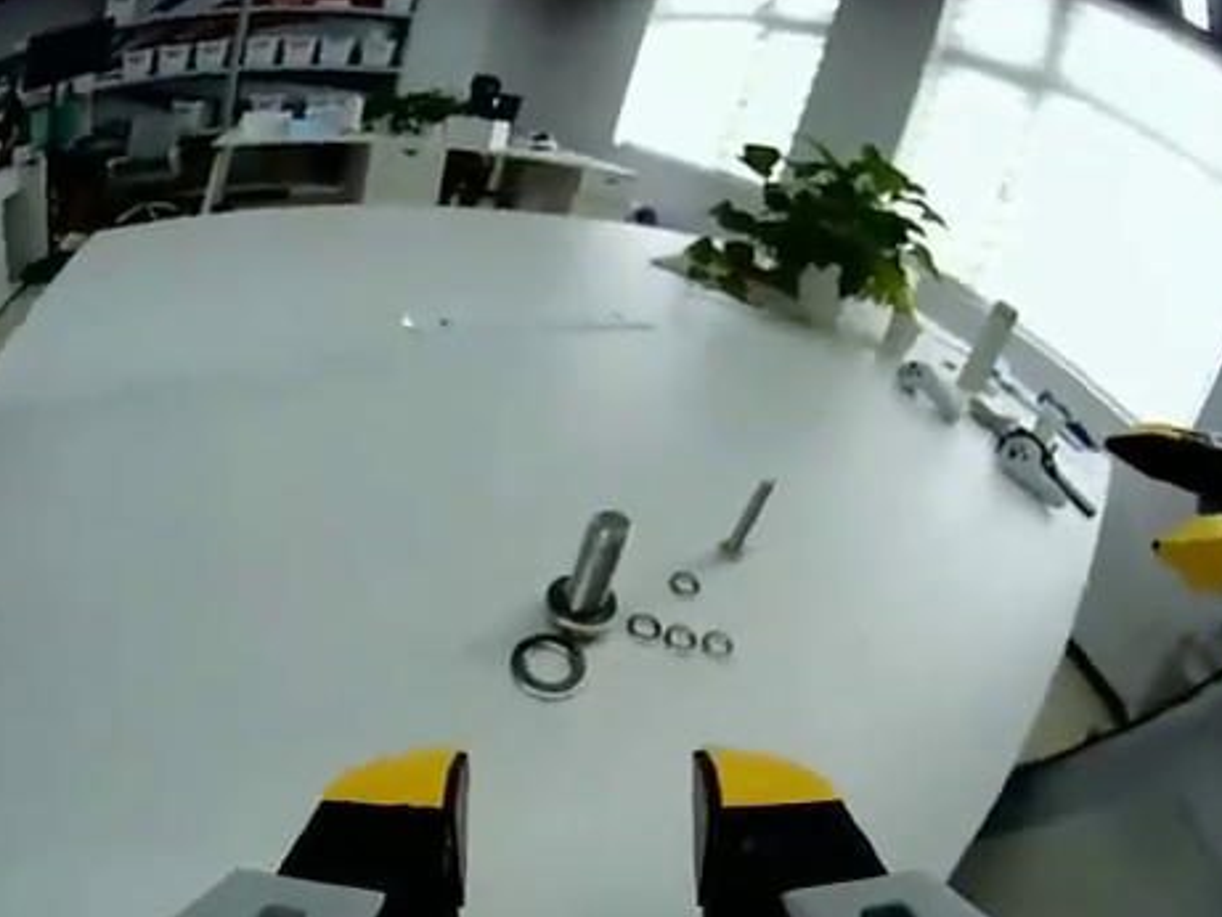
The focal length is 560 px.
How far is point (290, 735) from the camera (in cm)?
19.2
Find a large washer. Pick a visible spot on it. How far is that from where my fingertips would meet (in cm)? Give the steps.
Where the fingertips would meet: at (561, 724), depth: about 12.4 cm
Large washer: at (544, 663), depth: about 25.2 cm
Forward = object depth - fingertip depth = 25.2 - 12.4 = 12.8 cm
Right of the fingertips: about -1.0 cm
Down from the fingertips: about 2.2 cm
Distance = sqrt(forward^2 + right^2 + down^2) = sqrt(12.8^2 + (-1.0)^2 + 2.2^2) = 13.0 cm
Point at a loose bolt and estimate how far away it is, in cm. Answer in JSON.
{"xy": [746, 520], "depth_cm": 32.5}
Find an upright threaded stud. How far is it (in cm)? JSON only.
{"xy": [595, 565], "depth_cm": 24.4}
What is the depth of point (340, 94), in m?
3.46
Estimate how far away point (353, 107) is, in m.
2.28
